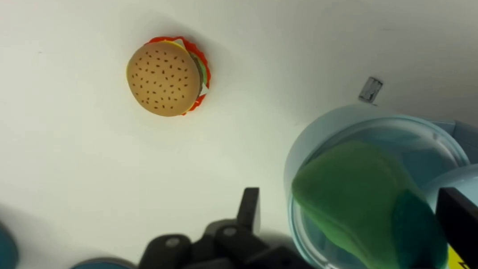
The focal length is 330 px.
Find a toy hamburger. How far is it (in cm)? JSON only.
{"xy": [167, 67], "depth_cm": 29.1}
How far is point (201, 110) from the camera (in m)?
0.362
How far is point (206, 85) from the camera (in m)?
0.336
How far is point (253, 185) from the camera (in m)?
0.393
